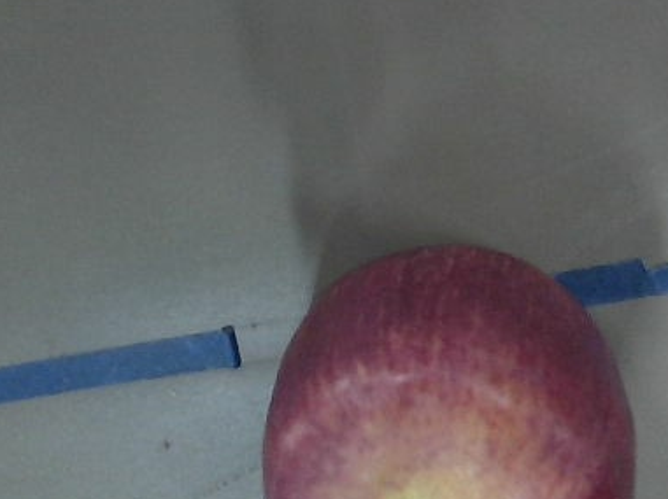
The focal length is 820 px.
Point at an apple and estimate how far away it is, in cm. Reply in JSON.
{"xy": [449, 431], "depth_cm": 13.4}
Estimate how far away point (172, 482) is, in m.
0.215
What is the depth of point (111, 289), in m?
0.198
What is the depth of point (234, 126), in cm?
18.4
